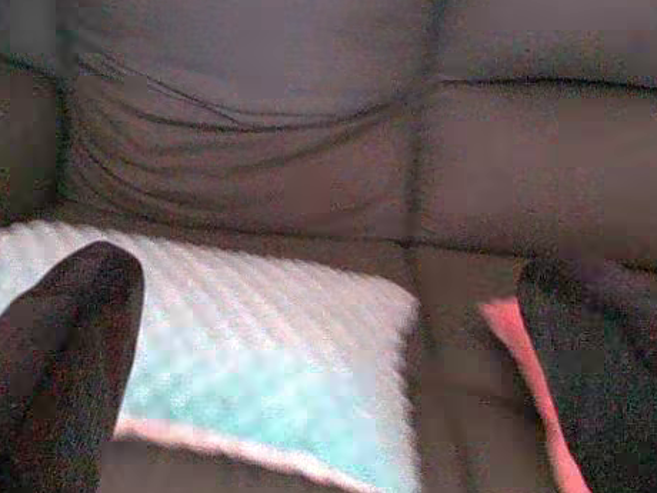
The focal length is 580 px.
### Depth-wise, how much farther is point (387, 132) than point (27, 390)? [centimeters] Leave out the unit.
77.2

### the depth at point (194, 436)? [centimeters] Leave out the unit.
43.7

### Given point (304, 182) and point (164, 266), return the one closer to the camera.
point (164, 266)

### Does point (307, 397) fall at a range of less than 30 cm from the camera? Reply YES or NO.
NO

### How far away does point (604, 299) sit from the point where this was shot? [centimeters] Leave out the unit.
8.4

